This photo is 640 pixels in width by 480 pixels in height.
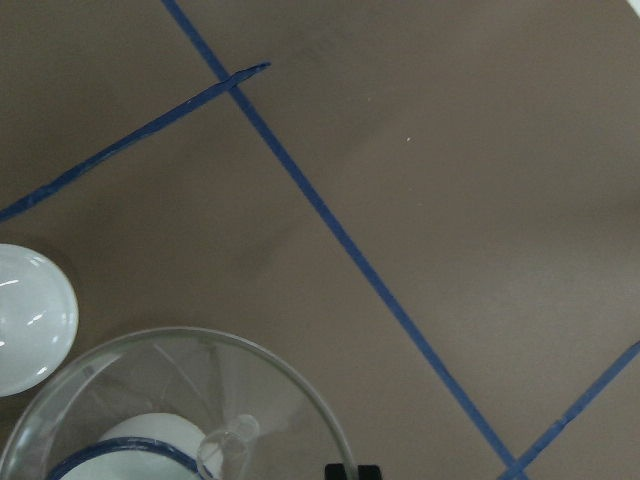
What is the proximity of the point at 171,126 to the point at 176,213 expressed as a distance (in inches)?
2.80

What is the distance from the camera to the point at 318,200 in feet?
1.26

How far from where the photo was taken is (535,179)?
424mm

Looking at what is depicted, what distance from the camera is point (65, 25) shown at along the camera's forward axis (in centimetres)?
36.8

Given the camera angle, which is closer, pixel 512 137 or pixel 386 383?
pixel 386 383

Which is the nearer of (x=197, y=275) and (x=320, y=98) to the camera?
(x=197, y=275)

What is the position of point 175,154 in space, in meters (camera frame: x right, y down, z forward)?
(-0.115, -0.070, 0.369)

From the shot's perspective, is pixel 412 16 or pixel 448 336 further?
pixel 412 16

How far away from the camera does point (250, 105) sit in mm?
385

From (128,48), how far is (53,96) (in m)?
0.07

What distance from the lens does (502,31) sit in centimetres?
44.0

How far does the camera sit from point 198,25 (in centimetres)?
38.8

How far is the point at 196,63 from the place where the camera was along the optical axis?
382 mm

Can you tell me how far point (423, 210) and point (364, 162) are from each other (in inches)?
2.58

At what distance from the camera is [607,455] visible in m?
0.40

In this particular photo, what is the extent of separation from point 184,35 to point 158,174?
121 mm

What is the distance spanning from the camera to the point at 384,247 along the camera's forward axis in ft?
1.28

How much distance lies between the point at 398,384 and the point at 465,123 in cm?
23.7

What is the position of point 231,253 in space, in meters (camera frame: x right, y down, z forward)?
(-0.070, 0.009, 0.367)

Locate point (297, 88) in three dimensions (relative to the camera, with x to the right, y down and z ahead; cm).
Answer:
(-1.9, -13.1, 39.5)

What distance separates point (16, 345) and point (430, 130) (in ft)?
1.20
